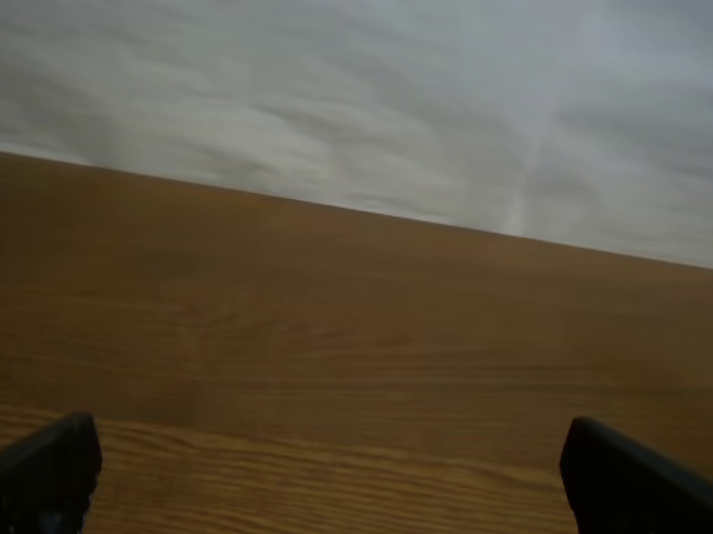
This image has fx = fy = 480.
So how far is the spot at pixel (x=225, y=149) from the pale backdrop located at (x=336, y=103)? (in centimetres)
Roughly 15.2 centimetres
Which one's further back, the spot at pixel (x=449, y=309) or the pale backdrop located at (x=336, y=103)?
The pale backdrop located at (x=336, y=103)
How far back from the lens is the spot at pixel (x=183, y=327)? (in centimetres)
Roughly 37.9 centimetres
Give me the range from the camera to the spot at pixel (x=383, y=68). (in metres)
Roughly 0.557 metres
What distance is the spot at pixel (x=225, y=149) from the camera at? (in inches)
Roughly 23.7 inches
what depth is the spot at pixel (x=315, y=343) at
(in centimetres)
Roughly 39.3 centimetres
